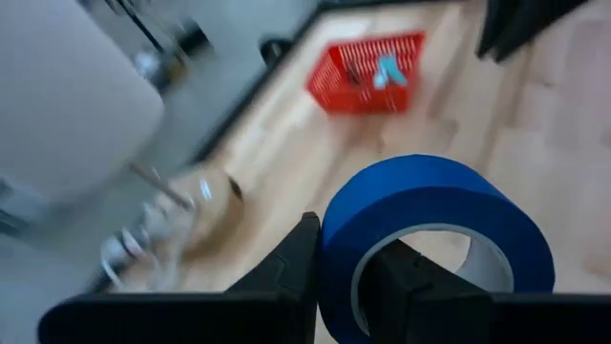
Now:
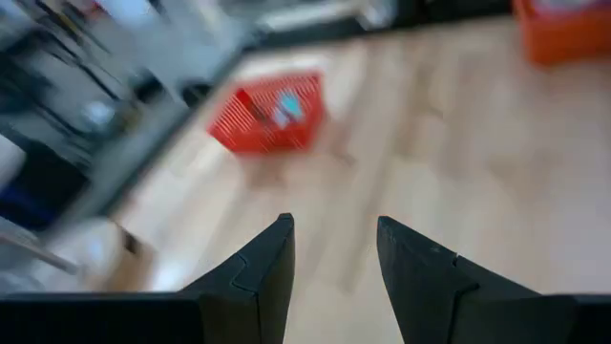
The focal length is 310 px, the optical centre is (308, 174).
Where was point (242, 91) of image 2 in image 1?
[335, 48]
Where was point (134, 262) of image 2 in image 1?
[240, 205]
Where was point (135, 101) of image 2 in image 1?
[180, 54]
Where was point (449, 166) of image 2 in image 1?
[560, 138]
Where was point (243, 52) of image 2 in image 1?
[321, 10]
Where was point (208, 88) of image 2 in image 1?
[289, 45]
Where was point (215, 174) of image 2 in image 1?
[307, 130]
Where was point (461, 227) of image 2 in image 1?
[575, 196]
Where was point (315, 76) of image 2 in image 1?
[417, 37]
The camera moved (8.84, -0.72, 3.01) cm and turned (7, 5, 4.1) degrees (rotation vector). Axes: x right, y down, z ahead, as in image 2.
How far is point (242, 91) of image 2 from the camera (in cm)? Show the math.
Same point in image 1: (335, 48)
Lens distortion: small
Corrected for the turn = (335, 48) rotated by (-7, -5, -4.1) degrees = (300, 90)
Disparity in x = 300 - 242 = 58 px
Pixels from centre = 300 - 308 = -8 px
Depth = (focal length * move right - pixels from centre * move ahead) / disparity = (310 * 8.84 - (-8) * 3.01) / 58 = (2740.4 - (-24.08)) / 58 = 2764.48 / 58 = 47.7 cm
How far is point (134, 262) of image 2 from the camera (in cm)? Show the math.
Same point in image 1: (240, 205)
Lens distortion: small
Corrected for the turn = (240, 205) rotated by (-7, -5, -4.1) degrees = (213, 251)
Disparity in x = 213 - 134 = 79 px
Pixels from centre = 213 - 308 = -95 px
Depth = (focal length * move right - pixels from centre * move ahead) / disparity = (310 * 8.84 - (-95) * 3.01) / 79 = (2740.4 - (-285.95)) / 79 = 3026.35 / 79 = 38.3 cm
